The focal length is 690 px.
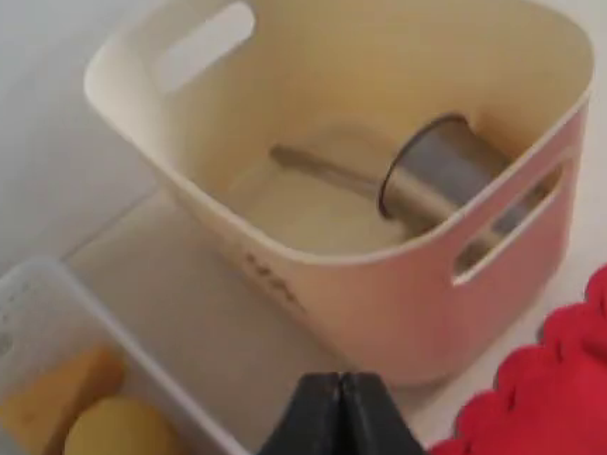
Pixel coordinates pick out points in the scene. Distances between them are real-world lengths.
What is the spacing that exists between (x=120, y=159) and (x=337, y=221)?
16.0 cm

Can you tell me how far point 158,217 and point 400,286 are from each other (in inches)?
10.92

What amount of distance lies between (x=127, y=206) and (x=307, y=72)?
164 mm

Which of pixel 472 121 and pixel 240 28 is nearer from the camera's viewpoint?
pixel 472 121

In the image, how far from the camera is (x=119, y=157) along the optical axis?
489mm

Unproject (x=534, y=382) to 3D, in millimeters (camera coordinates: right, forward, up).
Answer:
(118, 348, -79)

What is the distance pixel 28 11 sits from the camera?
40.1 centimetres

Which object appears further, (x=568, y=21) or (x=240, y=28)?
(x=240, y=28)

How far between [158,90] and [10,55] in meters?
0.082

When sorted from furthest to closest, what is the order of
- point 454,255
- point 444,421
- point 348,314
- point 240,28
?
point 240,28, point 444,421, point 348,314, point 454,255

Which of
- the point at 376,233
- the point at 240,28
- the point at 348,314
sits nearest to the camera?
the point at 348,314

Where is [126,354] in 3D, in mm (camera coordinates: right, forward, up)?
(-101, 403, -73)

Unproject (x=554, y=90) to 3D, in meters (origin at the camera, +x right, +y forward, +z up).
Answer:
(0.122, 0.334, 0.066)

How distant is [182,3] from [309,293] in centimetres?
21.5

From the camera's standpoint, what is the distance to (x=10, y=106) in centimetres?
42.3

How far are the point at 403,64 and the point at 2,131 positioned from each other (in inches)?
9.64

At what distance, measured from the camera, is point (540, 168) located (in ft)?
0.903

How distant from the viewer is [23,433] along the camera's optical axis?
0.376m

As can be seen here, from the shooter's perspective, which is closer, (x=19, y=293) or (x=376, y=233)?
(x=19, y=293)

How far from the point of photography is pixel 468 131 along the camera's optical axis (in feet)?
1.242

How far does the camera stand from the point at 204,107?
453mm

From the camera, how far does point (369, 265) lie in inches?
9.87

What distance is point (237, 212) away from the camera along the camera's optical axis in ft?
1.573
